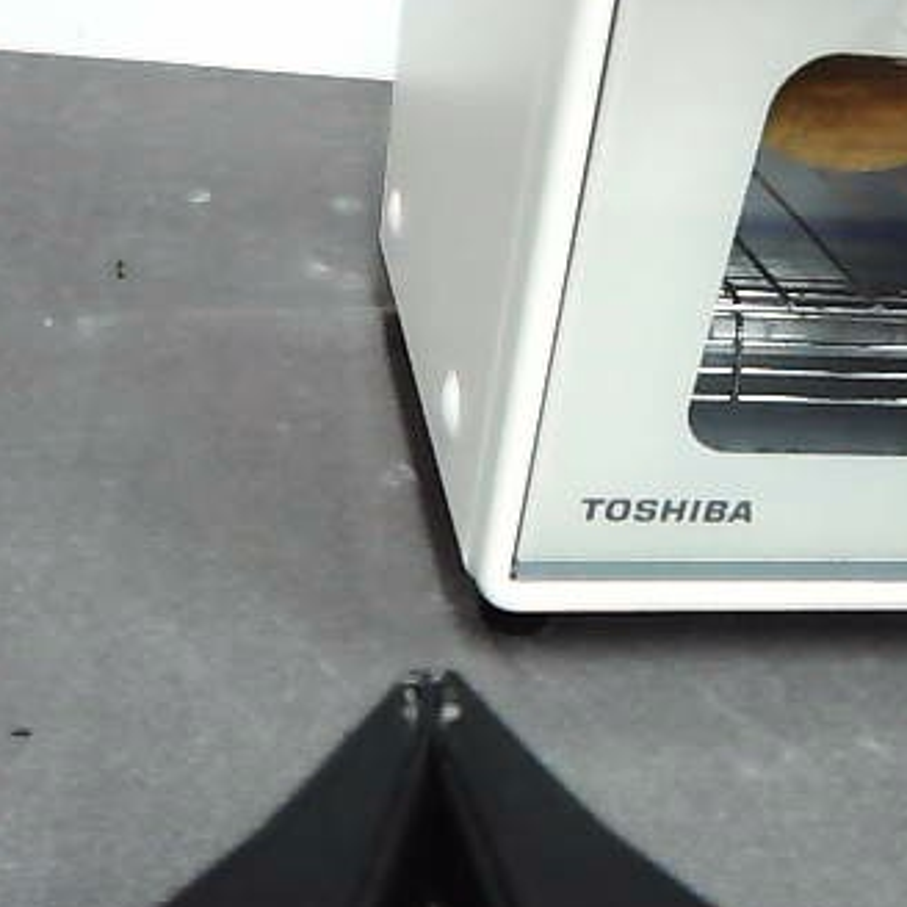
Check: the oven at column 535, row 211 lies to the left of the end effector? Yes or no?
No.

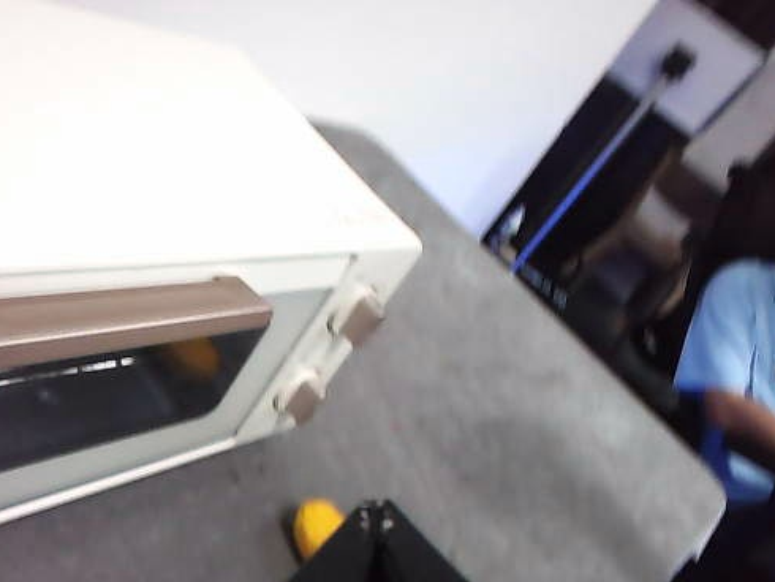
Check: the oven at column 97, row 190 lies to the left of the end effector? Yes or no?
Yes.

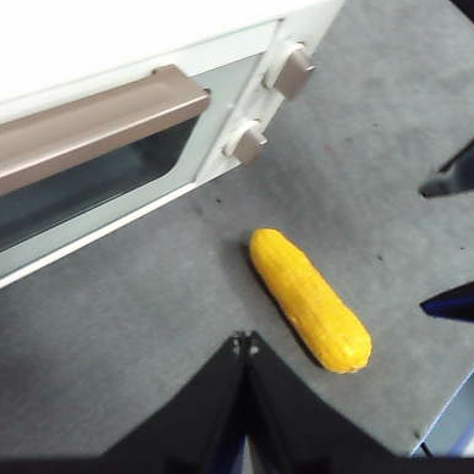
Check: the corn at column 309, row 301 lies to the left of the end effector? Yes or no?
No.

